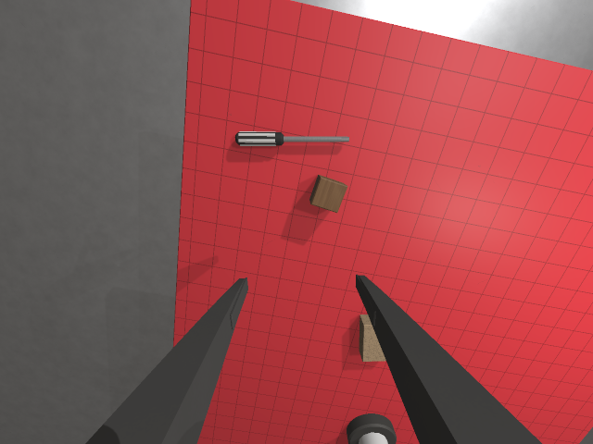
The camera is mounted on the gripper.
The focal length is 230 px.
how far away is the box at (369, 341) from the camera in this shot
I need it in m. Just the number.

0.357

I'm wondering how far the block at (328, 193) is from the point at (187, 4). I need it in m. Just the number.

0.922

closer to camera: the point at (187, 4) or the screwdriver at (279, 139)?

screwdriver at (279, 139)

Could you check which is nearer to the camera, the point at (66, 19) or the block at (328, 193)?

block at (328, 193)

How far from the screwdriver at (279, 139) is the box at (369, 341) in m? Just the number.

0.324

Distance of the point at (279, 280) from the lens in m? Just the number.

0.356

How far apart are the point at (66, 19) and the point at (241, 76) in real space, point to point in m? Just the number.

1.000

